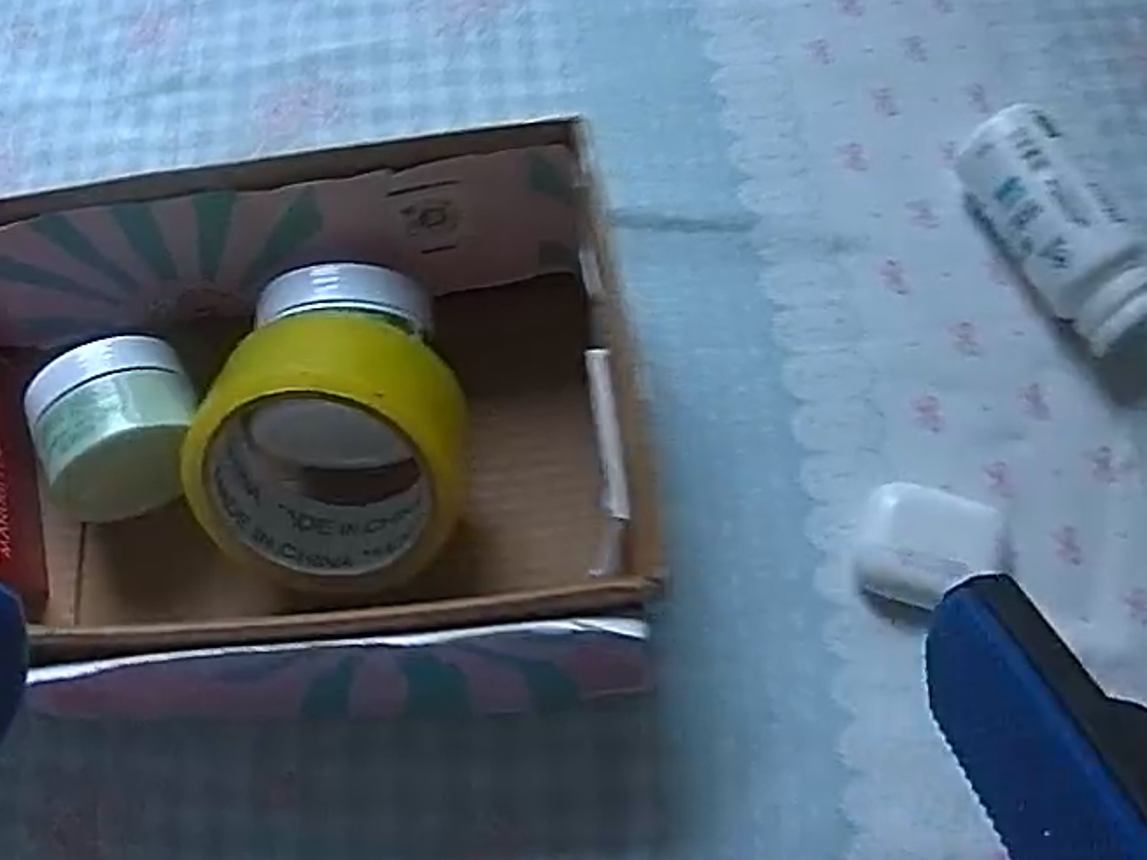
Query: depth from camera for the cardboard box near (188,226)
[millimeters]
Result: 396 millimeters
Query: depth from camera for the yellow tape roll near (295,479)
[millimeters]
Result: 372 millimeters
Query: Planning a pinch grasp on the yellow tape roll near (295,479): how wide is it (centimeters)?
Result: 9.1 centimeters
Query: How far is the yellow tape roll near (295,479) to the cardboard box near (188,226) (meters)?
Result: 0.103 meters
